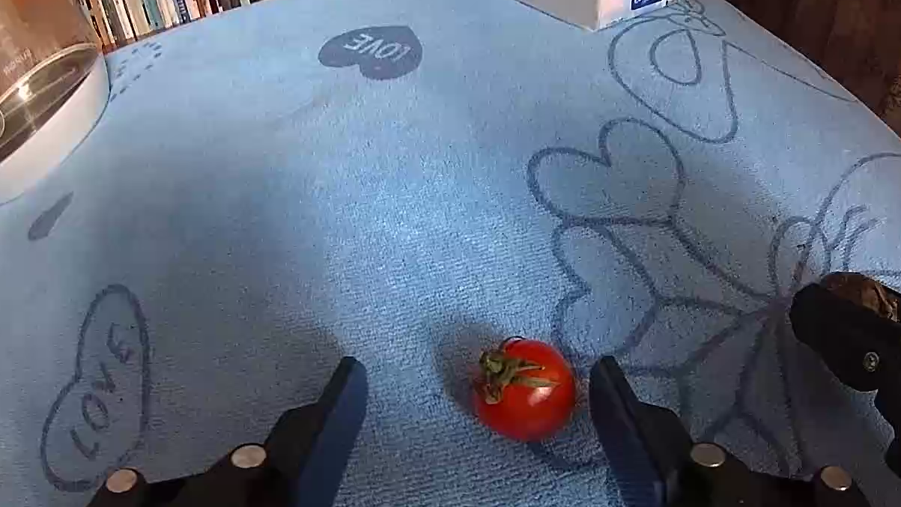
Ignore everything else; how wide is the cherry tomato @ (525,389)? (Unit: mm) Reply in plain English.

The cherry tomato @ (525,389) measures 26 mm across.

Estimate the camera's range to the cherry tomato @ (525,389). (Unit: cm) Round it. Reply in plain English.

Along the camera's viewing axis, the cherry tomato @ (525,389) is 11 cm out.

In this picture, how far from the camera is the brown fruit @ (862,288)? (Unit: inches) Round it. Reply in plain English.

The brown fruit @ (862,288) appears at a camera distance of 4 in.

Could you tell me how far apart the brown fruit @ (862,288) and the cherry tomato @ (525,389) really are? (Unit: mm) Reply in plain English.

The brown fruit @ (862,288) and the cherry tomato @ (525,389) are 114 mm apart.

